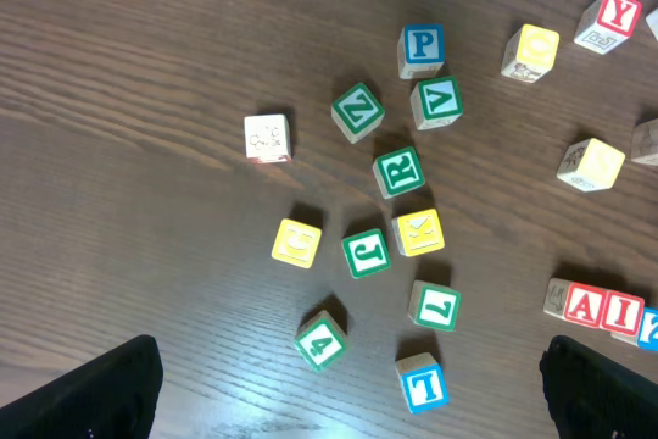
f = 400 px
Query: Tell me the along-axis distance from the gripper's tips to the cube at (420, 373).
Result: 5.5in
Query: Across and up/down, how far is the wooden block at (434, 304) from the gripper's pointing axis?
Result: Right by 2.5in, down by 4.4in
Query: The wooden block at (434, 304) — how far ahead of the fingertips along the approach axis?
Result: 6.4in
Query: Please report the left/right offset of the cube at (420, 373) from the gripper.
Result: Right by 2.1in
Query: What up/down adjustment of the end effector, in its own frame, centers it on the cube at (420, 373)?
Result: Down by 6.1in
